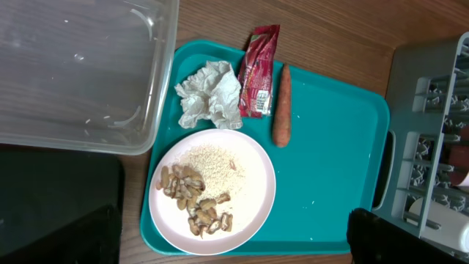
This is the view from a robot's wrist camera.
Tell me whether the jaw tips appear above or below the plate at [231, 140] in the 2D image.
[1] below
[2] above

[1]

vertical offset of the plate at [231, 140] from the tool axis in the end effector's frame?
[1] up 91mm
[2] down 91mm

[2]

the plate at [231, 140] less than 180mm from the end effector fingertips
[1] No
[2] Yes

[1]

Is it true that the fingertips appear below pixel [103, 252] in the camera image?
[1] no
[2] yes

[1]

